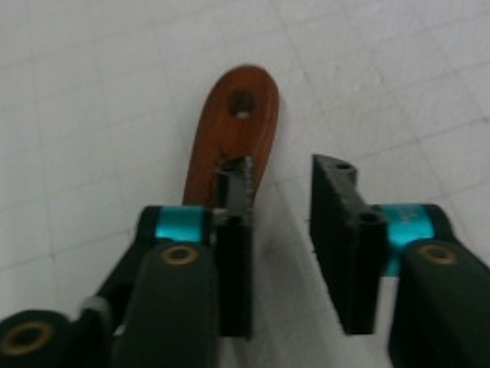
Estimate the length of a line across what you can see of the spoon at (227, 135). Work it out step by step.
True size ≈ 2.3 cm
Opposite edges: (196, 128), (272, 147)
Size in the image = √((272 - 196)² + (147 - 128)²) = 78 px
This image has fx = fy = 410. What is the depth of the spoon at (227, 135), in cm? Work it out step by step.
Distance from the camera = focal length × true size / size in the image = 410 × 2.3 / 78 = 12.1 cm
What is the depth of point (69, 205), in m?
0.129
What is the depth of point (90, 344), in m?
0.059
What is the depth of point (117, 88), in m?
0.146
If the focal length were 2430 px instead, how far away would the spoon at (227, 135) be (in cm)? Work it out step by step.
Distance from the camera = focal length × true size / size in the image = 2430 × 2.3 / 78 = 71.7 cm
